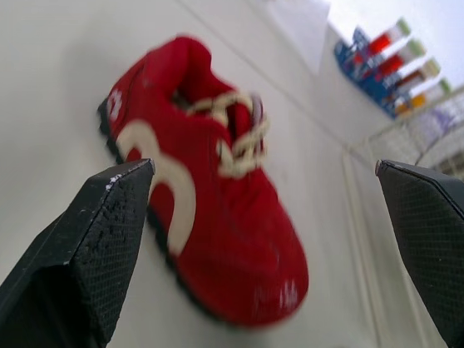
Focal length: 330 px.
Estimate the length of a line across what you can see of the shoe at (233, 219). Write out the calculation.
True span ≈ 14.9 cm
Edges: (148, 53), (284, 318)
Span in the image = sqrt((284 - 148)^2 + (318 - 53)^2) = 298 px
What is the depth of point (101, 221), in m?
0.066
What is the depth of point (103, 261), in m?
0.065
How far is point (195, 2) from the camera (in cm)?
29.9
